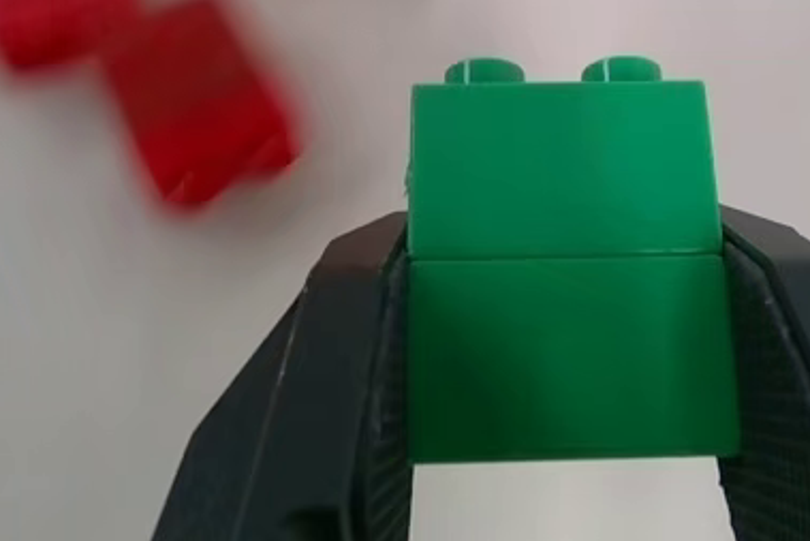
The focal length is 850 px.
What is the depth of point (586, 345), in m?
0.081
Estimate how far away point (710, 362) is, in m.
0.081
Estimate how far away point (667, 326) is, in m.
0.082
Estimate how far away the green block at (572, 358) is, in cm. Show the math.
Physical size ≈ 1.8 cm
Endpoints: (570, 261), (574, 455)
Size in pixels = √((574 − 570)² + (455 − 261)²) = 194 px
Distance from the camera = focal length × physical size ÷ size in pixels = 850 × 1.8 ÷ 194 = 7.9 cm
